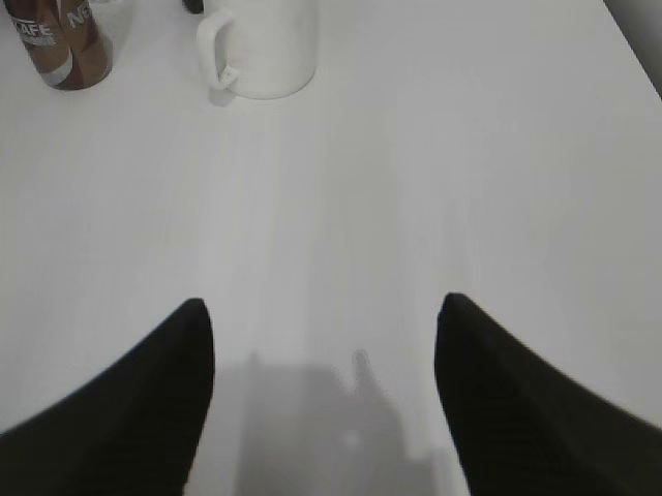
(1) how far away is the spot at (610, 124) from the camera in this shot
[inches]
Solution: ~14 in
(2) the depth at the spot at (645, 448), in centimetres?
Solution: ~6 cm
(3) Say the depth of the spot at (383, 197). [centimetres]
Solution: ~32 cm
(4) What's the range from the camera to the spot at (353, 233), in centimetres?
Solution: ~30 cm
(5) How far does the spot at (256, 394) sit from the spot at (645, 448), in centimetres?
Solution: ~20 cm
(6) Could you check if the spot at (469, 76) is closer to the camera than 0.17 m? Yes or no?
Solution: no
